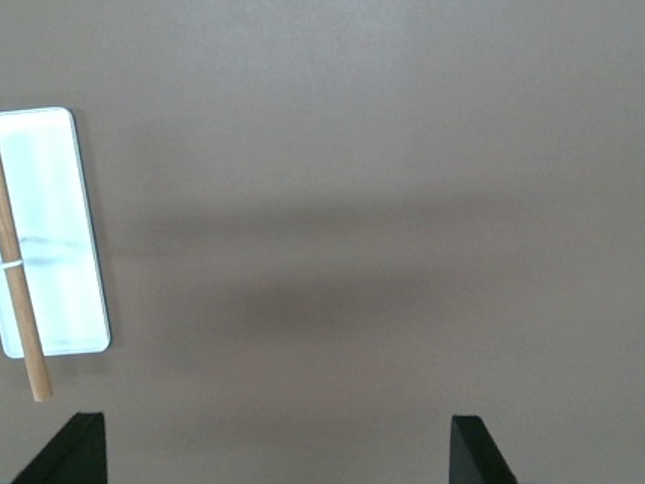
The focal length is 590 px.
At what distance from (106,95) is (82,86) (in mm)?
23

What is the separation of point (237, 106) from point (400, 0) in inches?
6.81

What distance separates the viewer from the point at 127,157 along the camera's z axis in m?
0.539

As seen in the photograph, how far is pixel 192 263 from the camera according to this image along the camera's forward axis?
56.6cm

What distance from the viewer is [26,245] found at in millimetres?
554

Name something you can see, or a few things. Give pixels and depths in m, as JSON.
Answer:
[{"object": "rack", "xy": [15, 251], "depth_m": 0.451}]

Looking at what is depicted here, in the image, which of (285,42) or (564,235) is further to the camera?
(564,235)

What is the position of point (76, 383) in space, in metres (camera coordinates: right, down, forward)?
(-0.251, 0.144, 0.599)

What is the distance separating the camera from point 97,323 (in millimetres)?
575

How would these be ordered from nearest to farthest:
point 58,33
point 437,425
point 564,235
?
1. point 58,33
2. point 564,235
3. point 437,425

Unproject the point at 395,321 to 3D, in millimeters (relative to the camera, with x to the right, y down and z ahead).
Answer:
(72, 78, 582)

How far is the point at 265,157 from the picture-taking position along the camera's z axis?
1.770ft

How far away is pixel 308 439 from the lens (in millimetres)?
615

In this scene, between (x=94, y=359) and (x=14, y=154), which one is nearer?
(x=14, y=154)

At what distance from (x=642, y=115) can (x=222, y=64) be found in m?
0.388

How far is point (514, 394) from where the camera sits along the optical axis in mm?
602

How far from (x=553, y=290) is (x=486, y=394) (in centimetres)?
12.6

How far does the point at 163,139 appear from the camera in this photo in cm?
53.5
